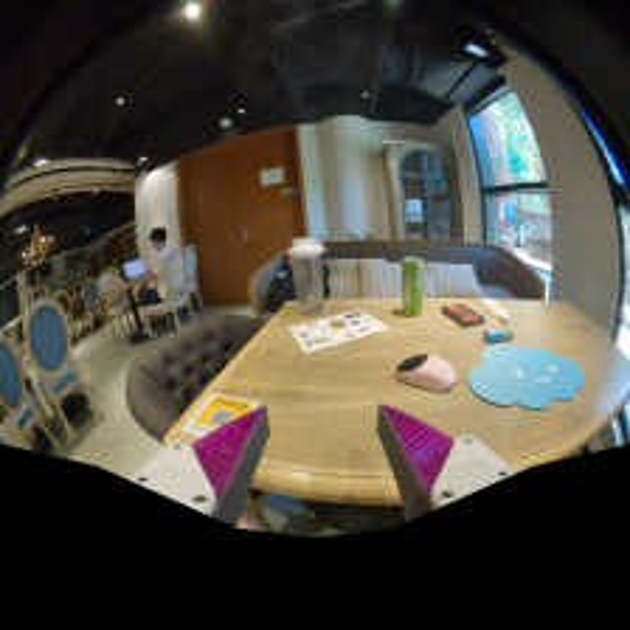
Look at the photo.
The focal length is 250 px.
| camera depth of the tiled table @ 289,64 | not in frame |
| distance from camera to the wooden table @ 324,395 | 1.2 feet |
